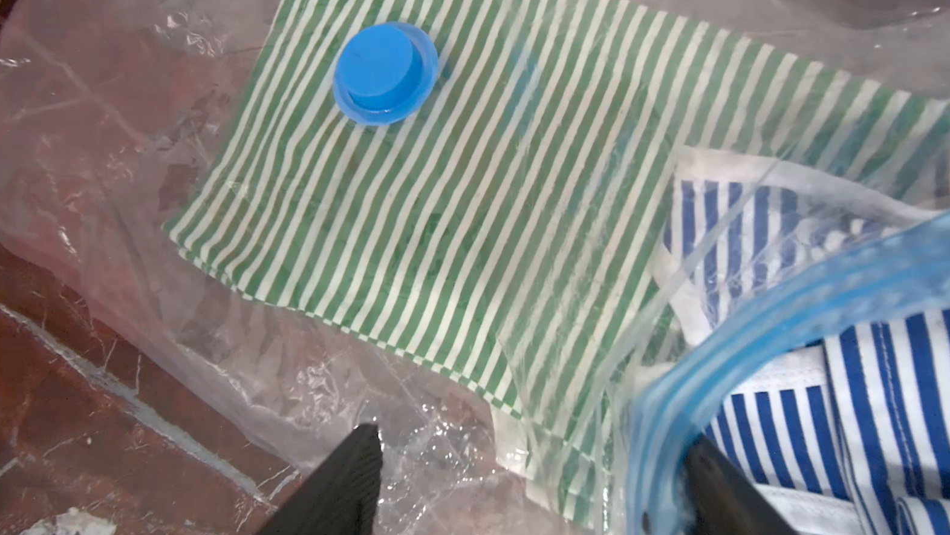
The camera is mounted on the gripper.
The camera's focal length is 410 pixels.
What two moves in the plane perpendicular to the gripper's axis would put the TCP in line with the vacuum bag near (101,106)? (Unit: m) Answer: Left 0.228m; up 0.037m
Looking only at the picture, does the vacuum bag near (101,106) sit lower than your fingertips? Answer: No
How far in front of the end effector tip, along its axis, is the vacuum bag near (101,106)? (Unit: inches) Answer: 6.2in
